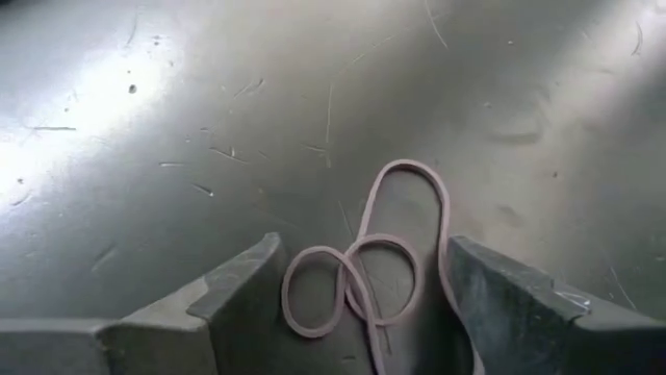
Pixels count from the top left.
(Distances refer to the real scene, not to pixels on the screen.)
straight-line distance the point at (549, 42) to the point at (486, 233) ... 92 millimeters
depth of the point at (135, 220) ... 103 millimeters
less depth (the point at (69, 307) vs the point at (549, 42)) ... the point at (69, 307)
